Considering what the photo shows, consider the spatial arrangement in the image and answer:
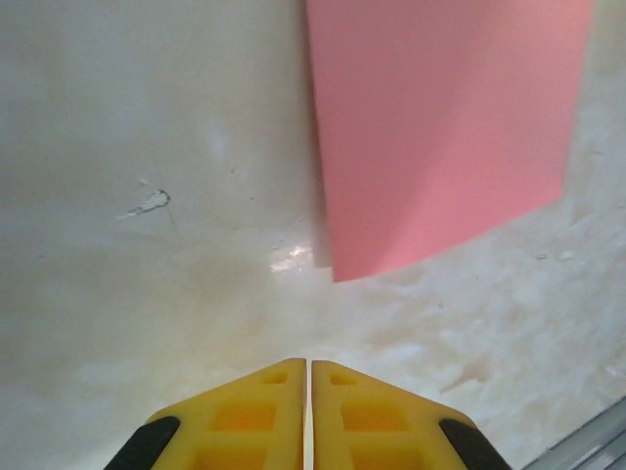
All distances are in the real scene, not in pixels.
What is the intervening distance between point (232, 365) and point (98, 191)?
0.169 feet

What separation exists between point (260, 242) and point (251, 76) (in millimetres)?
35

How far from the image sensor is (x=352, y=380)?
0.079m

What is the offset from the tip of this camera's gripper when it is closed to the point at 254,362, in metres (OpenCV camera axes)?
(-0.014, -0.002, 0.005)

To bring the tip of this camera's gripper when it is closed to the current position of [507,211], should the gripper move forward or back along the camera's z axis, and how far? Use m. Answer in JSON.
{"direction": "forward", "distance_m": 0.032}

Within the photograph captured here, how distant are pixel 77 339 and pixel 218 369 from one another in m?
0.032

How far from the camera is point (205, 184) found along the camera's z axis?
7.9 cm

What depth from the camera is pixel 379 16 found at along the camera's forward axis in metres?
0.084

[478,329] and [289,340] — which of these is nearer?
[289,340]

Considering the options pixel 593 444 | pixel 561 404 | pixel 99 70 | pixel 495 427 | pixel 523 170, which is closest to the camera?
pixel 99 70

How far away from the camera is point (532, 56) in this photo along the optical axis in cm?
10.9

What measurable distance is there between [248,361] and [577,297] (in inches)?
5.89

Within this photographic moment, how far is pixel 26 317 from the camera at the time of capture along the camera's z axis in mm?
71

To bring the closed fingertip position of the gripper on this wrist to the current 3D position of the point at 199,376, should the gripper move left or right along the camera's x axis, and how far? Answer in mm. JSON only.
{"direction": "left", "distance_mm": 27}

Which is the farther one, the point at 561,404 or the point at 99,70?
the point at 561,404

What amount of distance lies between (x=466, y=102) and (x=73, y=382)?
0.380 ft

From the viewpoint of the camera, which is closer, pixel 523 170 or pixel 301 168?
pixel 301 168

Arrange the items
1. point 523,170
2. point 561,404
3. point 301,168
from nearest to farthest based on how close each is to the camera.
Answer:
point 301,168 < point 523,170 < point 561,404

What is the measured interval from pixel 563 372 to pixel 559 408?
0.026 m

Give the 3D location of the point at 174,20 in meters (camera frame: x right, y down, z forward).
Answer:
(-0.023, -0.039, 0.067)

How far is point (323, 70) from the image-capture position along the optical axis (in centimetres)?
8.3

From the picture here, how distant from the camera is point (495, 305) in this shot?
0.139m

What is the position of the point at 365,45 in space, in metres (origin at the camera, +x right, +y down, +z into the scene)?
(0.013, -0.043, 0.085)

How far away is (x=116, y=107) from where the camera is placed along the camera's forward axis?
0.222 feet

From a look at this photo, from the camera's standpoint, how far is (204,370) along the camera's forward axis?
0.093m

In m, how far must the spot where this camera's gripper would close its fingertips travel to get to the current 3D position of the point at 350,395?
0.024

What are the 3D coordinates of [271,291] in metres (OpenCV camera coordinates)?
(-0.009, 0.013, 0.094)
